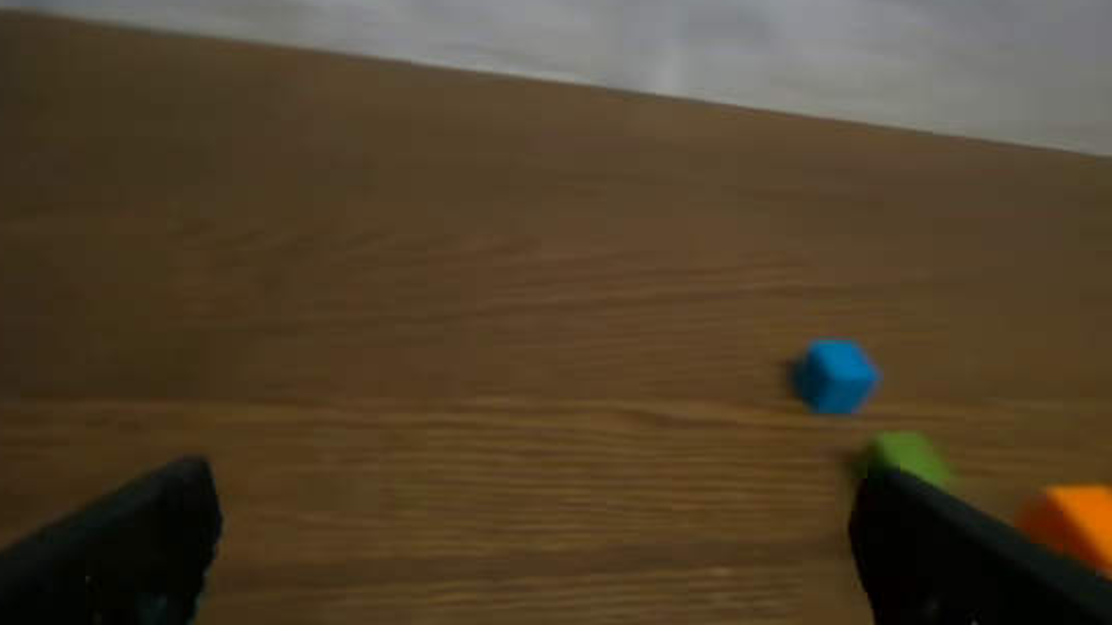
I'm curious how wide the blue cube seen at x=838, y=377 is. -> 3.6cm.
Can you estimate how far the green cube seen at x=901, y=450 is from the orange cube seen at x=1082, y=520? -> 7.9cm.
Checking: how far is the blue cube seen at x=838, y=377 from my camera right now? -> 32.3cm.
